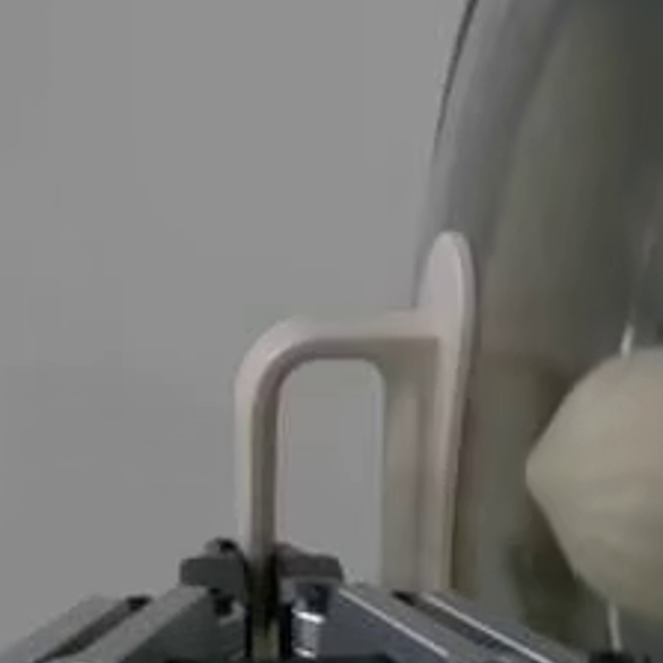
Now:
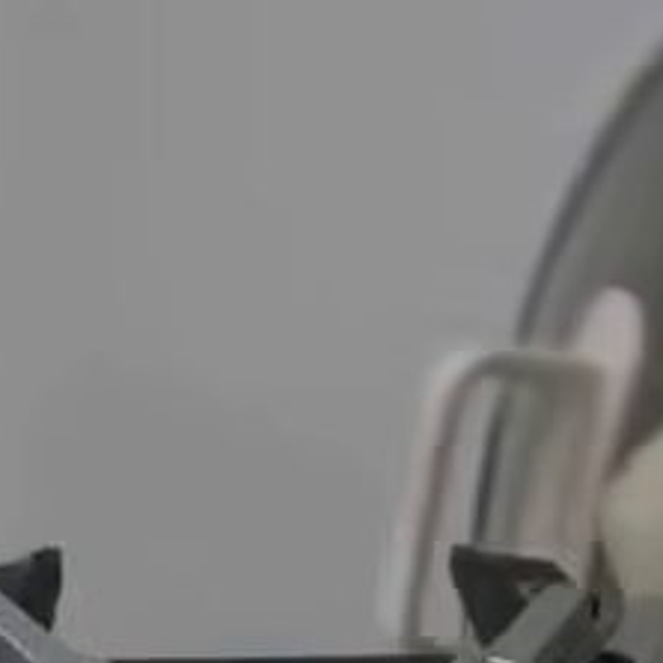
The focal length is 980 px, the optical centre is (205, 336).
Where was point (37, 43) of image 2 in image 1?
out of view
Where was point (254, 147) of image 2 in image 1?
[175, 96]
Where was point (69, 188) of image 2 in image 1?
out of view
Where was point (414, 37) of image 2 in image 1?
out of view
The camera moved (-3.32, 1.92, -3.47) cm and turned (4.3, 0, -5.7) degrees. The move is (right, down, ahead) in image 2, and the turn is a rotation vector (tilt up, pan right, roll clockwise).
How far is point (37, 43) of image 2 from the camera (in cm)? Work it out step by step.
In image 1: out of view, so can't triangulate
Depth ≈ 56.6 cm
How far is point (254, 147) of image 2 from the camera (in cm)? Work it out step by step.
In image 1: (175, 96)
Lens distortion: small
Without the rotation = (175, 96) rotated by (-4.3, 0, 5.7) degrees = (195, 171)
Disparity in x = 195 − 254 = -59 px
Pixels from centre = 195 − 205 = -10 px
Depth = (focal length × move right − pixels from centre × move ahead) ÷ disparity = (980 × (-3.32) − (-10) × (-3.47)) ÷ (-59) = (-3253.6 − 34.7) ÷ (-59) = -3288.3 ÷ (-59) = 55.7 cm
